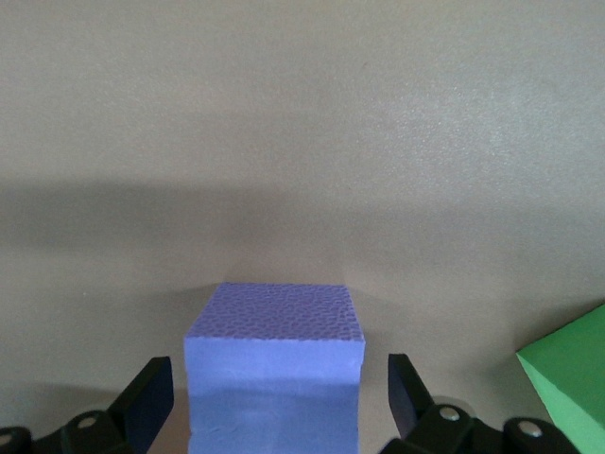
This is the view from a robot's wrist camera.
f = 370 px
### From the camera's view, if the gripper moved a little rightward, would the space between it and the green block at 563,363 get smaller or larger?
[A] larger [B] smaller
B

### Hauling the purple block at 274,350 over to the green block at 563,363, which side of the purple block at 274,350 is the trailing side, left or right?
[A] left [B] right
A

